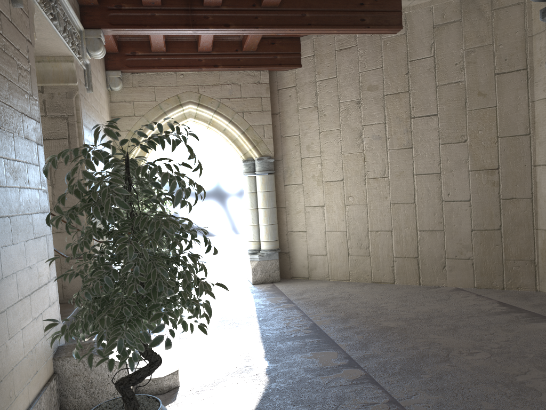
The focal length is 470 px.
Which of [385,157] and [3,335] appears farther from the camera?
[385,157]

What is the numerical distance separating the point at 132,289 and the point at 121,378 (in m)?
0.56

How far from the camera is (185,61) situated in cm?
615

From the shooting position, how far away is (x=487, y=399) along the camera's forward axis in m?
2.70

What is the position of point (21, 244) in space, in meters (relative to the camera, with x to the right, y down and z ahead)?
(-1.26, 0.09, 2.37)

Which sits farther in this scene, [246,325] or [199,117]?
[199,117]

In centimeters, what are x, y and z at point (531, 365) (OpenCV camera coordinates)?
(172, 92, 313)

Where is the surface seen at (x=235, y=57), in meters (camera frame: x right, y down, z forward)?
(-0.50, -2.24, 6.27)

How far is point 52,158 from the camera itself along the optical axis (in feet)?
6.98

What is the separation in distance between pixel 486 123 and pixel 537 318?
224cm

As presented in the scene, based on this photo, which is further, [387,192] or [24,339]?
[387,192]

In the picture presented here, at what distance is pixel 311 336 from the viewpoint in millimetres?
4098

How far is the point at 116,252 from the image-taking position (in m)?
1.80

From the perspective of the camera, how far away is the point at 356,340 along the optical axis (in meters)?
3.89

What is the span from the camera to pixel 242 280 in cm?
704

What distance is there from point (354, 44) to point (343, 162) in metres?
1.49

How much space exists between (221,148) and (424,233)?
401 cm

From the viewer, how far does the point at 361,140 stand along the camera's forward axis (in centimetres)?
607

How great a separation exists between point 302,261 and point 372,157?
1.77 meters

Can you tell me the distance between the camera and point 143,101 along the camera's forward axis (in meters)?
6.21

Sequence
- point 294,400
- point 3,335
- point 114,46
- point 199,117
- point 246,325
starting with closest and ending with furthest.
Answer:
point 3,335 < point 294,400 < point 246,325 < point 114,46 < point 199,117

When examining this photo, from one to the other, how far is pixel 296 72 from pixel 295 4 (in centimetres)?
162

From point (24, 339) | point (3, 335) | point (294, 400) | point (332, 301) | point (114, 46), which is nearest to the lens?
point (3, 335)
